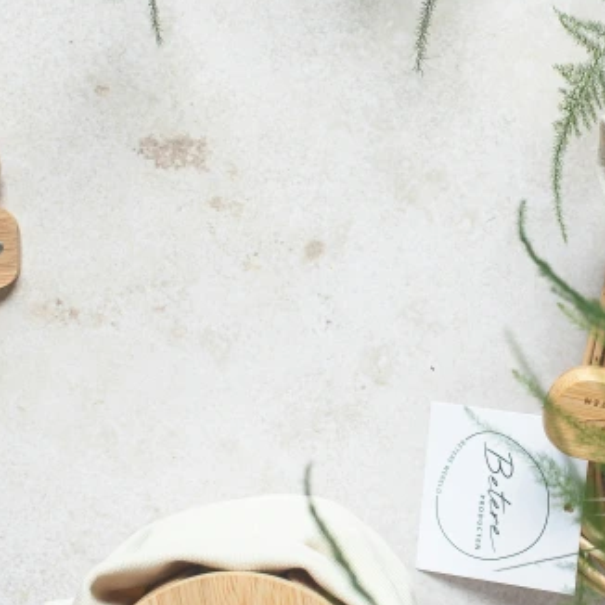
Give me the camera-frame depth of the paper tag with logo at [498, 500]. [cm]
66.6

